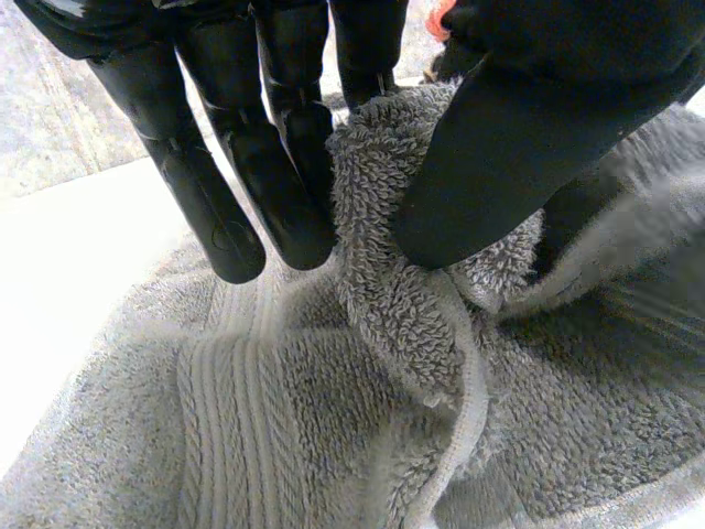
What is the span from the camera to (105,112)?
1.972 feet

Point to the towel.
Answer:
[332, 430]

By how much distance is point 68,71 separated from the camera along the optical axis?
56.2 centimetres

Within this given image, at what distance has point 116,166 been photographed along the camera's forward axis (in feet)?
2.066

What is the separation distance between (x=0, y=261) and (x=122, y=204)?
11.9 centimetres

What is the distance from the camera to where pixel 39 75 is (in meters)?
0.544

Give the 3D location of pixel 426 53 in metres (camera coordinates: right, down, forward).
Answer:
(0.164, -0.481, 0.964)

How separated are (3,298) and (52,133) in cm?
35.4

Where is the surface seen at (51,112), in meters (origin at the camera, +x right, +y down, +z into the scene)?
(-0.396, -0.204, 0.562)

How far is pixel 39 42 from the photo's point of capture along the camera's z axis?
536 millimetres

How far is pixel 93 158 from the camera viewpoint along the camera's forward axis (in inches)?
23.87

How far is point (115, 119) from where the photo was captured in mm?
611

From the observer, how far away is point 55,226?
16.12 inches

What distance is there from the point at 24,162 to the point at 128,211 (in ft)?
0.842

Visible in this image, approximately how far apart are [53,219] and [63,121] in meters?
0.224
